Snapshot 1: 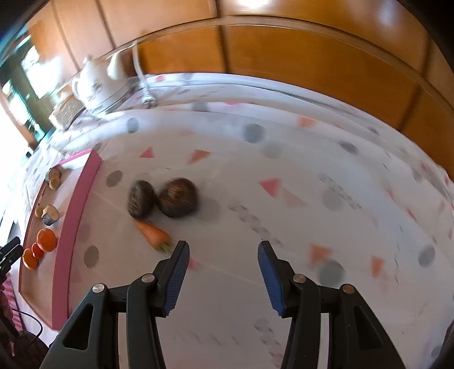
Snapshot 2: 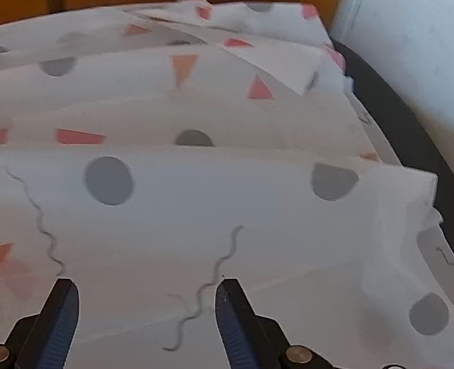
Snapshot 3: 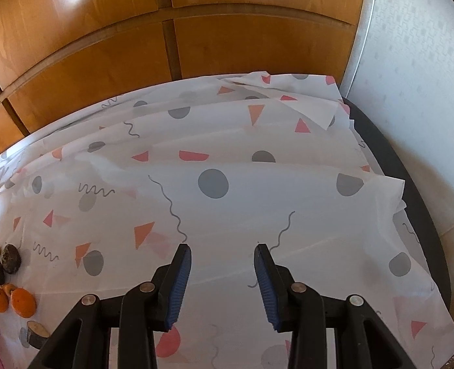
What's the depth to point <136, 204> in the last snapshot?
0.213 m
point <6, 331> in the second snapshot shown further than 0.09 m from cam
Yes
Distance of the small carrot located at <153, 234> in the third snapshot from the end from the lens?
0.160 m
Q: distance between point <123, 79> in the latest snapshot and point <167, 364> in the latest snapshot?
0.413 m
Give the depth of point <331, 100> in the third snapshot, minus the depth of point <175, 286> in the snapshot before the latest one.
0.076 m
